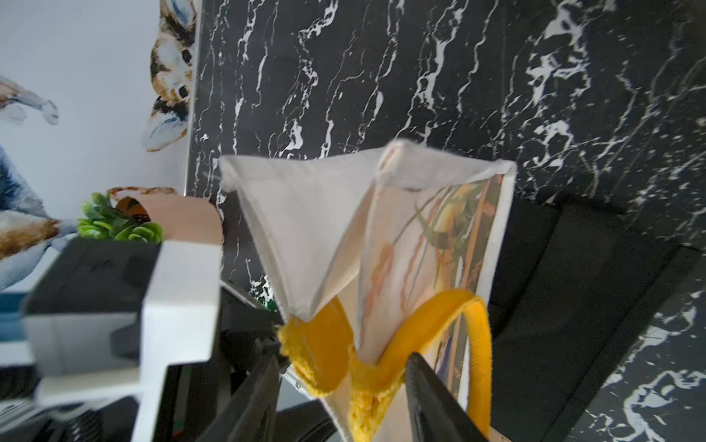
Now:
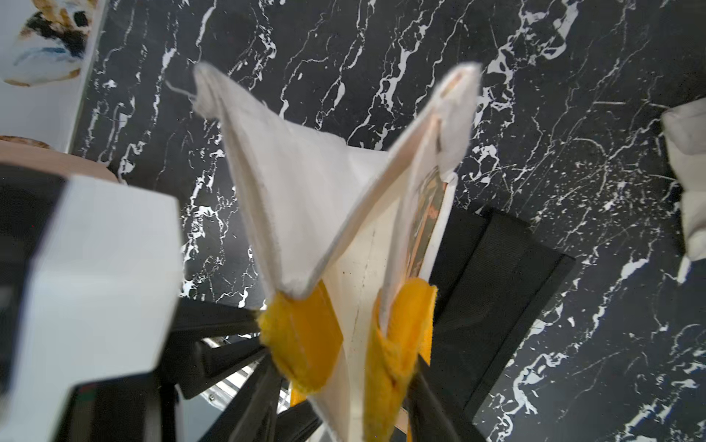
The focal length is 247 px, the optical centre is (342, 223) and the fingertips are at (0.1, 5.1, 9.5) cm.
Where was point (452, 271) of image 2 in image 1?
[522, 270]
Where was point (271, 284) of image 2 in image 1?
[285, 308]
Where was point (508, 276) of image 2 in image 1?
[594, 275]
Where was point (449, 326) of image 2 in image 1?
[518, 333]
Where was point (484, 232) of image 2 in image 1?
[554, 227]
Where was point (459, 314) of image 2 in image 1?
[531, 319]
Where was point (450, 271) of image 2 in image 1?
[521, 269]
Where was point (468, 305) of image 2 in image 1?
[541, 310]
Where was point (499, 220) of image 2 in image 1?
[573, 211]
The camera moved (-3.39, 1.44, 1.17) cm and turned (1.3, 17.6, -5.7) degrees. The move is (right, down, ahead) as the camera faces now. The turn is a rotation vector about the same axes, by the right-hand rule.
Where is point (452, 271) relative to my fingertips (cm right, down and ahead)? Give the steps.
In image 1: (522, 270)
Lens distortion: small
Corrected for the turn = (522, 270) rotated by (-1.3, -17.6, 5.7) degrees = (420, 280)
Disparity in x = 420 - 452 = -32 px
Pixels from centre = 420 - 342 = 78 px
Depth = (focal length * move right - pixels from centre * move ahead) / disparity = (247 * (-3.39) - 78 * 1.17) / (-32) = (-837.33 - 91.26) / (-32) = -928.59 / (-32) = 29.0 cm
Right of the camera ≈ 13.0 cm
Down from the camera ≈ 5.2 cm
Offset = (right, down, depth) - fingertips = (13.0, 5.2, 29.0) - (0.1, 5.1, 9.5) = (12.9, 0.1, 19.5) cm
Between the fingers? no
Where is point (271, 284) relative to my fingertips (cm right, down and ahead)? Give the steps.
In image 1: (285, 308)
Lens distortion: small
Corrected for the turn = (285, 308) rotated by (-1.3, -17.6, 5.7) degrees = (185, 316)
Disparity in x = 185 - 271 = -86 px
Pixels from centre = 185 - 342 = -157 px
Depth = (focal length * move right - pixels from centre * move ahead) / disparity = (247 * (-3.39) - (-157) * 1.17) / (-86) = (-837.33 - (-183.69)) / (-86) = -653.64 / (-86) = 7.6 cm
Right of the camera ≈ -2.2 cm
Down from the camera ≈ 1.7 cm
Offset = (right, down, depth) - fingertips = (-2.2, 1.7, 7.6) - (0.1, 5.1, 9.5) = (-2.3, -3.4, -1.9) cm
Between the fingers? no
